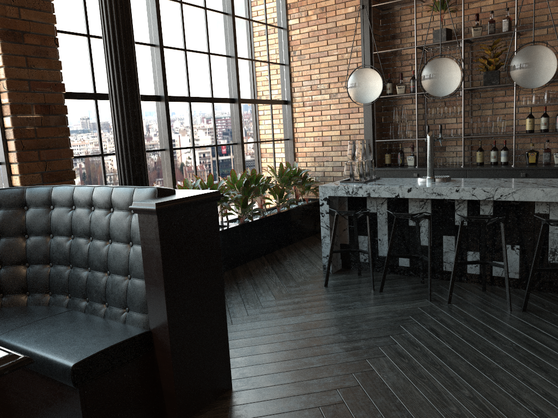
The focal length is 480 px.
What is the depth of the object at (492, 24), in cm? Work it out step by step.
Edge pixels: (491, 10), (491, 34)
Actual span ≈ 28.0 cm
Span in the image = 34 - 10 = 24 px
Distance = focal length × actual span / span in the image = 480 × 28.0 / 24 = 560.0 cm
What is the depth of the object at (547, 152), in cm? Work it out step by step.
Edge pixels: (547, 139), (546, 165)
Actual span ≈ 29.3 cm
Span in the image = √((547 - 546)² + (165 - 139)²) = 26 px
Distance = focal length × actual span / span in the image = 480 × 29.3 / 26 = 540.9 cm
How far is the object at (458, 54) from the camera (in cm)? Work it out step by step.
Edge pixels: (459, 46), (458, 64)
Actual span ≈ 22.6 cm
Span in the image = √((459 - 458)² + (64 - 46)²) = 18 px
Distance = focal length × actual span / span in the image = 480 × 22.6 / 18 = 602.7 cm
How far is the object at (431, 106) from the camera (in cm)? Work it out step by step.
Edge pixels: (430, 97), (430, 117)
Actual span ≈ 25.1 cm
Span in the image = 117 - 97 = 20 px
Distance = focal length × actual span / span in the image = 480 × 25.1 / 20 = 602.4 cm
